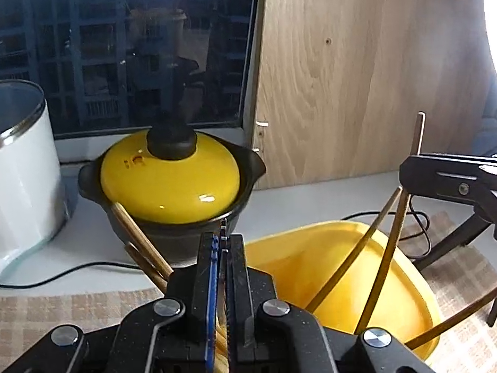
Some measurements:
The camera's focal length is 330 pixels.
### How long do you think the yellow-lidded pot @ (171, 173) is, in mm? Just the number.
141

### Depth of the wooden chopstick @ (428, 336) from the viewer, in mm? Just the number.
131

